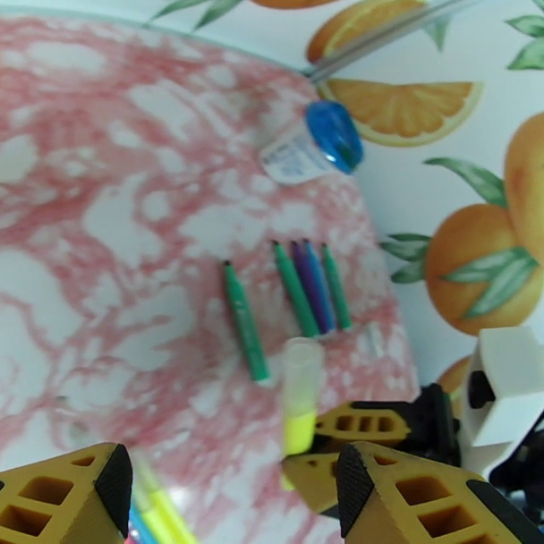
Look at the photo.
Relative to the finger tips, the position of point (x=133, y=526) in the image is lower.
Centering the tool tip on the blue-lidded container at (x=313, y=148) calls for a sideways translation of 8.7 cm right.
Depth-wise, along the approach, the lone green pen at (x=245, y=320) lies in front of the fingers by 23.9 cm.
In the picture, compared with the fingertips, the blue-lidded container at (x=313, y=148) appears higher.
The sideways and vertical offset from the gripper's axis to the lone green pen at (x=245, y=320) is 0.9 cm right and 11.5 cm down.
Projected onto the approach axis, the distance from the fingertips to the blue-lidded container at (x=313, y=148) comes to 36.1 cm.
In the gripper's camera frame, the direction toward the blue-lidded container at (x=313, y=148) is up.
